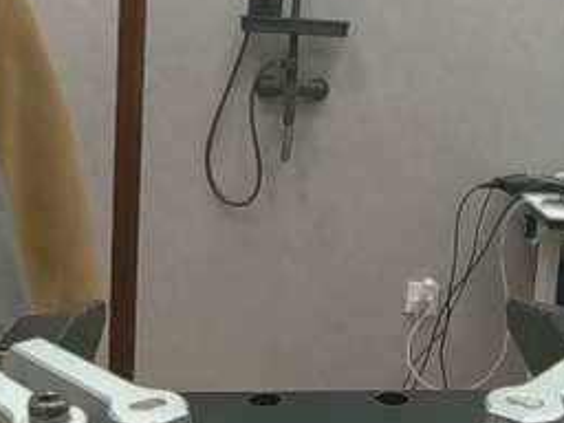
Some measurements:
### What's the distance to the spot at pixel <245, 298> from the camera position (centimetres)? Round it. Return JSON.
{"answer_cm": 241}

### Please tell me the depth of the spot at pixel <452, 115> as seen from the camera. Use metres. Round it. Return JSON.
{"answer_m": 2.28}

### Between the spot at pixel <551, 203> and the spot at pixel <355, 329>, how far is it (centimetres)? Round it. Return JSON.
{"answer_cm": 71}

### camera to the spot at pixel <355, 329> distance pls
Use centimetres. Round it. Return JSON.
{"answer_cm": 241}

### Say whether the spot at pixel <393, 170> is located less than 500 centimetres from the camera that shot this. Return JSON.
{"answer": true}

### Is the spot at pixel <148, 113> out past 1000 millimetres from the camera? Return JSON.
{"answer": true}

